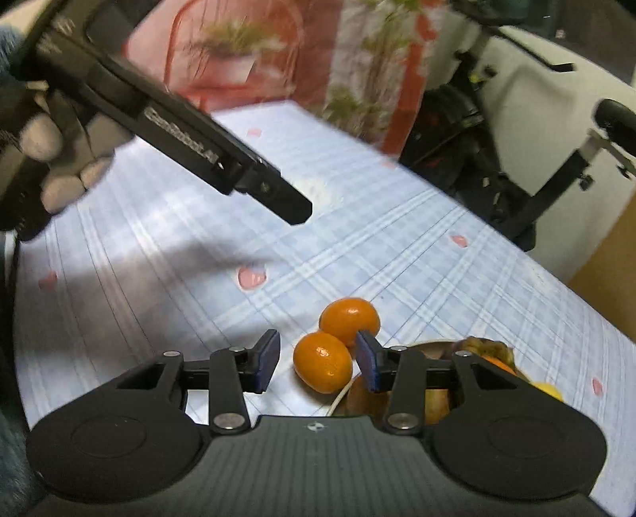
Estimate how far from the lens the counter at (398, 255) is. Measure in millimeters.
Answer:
295
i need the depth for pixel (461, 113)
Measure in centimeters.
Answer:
91.8
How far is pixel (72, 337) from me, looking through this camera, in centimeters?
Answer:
16.9
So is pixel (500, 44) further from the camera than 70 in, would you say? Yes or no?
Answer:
No.
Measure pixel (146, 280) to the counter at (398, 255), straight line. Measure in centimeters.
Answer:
23.9
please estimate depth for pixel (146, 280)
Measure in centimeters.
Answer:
22.2
